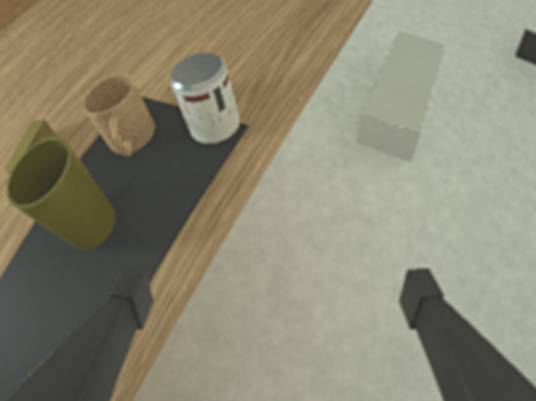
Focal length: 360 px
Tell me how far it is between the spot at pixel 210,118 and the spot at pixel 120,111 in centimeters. 12.6
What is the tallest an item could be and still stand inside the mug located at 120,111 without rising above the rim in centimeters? 8.3
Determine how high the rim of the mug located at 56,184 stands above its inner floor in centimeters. 12.6
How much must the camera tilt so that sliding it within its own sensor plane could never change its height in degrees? 31
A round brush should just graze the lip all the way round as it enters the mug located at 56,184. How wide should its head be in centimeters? 8.9
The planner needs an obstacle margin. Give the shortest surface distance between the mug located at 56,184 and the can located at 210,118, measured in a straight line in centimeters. 14.4
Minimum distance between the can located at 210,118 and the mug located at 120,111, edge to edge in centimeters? 6.2
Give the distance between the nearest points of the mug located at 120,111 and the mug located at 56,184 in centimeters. 5.5
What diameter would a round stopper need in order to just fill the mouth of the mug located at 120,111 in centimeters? 7.7
